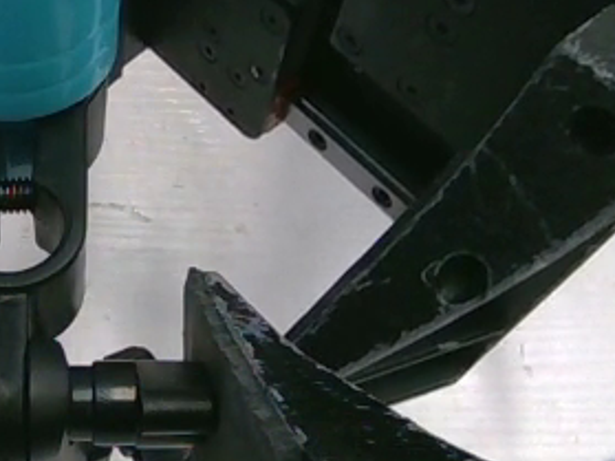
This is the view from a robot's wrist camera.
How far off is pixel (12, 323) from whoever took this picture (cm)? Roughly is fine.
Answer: 12 cm
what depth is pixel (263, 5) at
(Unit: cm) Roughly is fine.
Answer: 19 cm
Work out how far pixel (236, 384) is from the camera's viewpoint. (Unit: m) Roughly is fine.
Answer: 0.10 m
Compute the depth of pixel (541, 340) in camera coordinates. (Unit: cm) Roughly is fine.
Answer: 35 cm
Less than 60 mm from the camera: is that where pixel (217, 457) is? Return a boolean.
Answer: false
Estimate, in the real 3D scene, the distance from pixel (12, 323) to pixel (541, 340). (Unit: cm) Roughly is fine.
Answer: 26 cm
